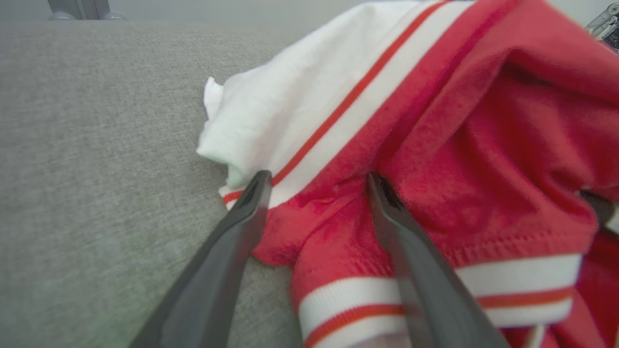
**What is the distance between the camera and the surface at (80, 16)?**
36.2 centimetres

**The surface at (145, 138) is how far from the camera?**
10.4 centimetres

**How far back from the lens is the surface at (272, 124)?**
9.9 centimetres

